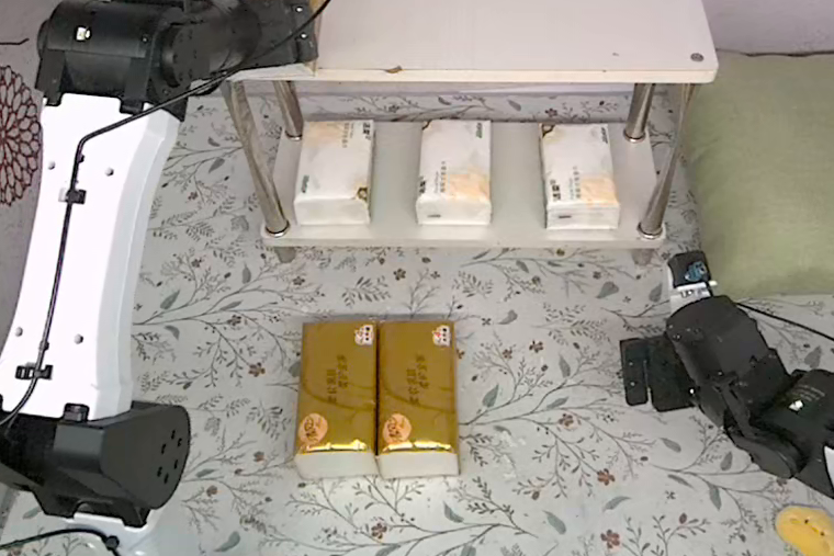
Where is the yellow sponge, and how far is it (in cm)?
(812, 532), 81.9 cm
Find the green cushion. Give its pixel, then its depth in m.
(809, 174), 0.984 m
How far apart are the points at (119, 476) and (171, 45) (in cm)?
24.4
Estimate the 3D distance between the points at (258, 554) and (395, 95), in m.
0.666
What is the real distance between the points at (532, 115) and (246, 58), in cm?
63.6
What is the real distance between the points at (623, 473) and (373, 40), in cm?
53.1
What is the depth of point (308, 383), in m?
0.880
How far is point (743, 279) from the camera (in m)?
0.939
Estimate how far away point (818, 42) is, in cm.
122.4
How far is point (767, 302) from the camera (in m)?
1.016
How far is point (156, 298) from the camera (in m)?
1.024
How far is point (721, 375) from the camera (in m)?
0.661
